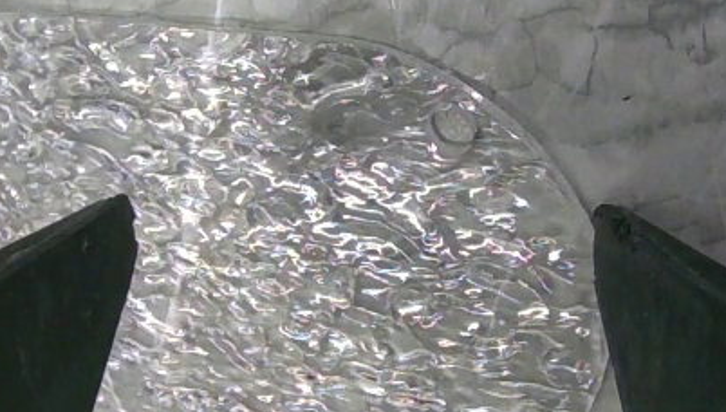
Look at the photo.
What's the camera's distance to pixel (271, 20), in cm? The camera is 15.9cm from pixel (271, 20).
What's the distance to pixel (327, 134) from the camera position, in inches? Close to 6.5in.
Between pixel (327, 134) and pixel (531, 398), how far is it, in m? Roughly 0.074m in a straight line.
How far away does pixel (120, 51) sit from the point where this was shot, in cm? I'd say 17.7cm.
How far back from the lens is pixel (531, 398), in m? Its depth is about 0.178m.
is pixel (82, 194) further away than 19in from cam No.
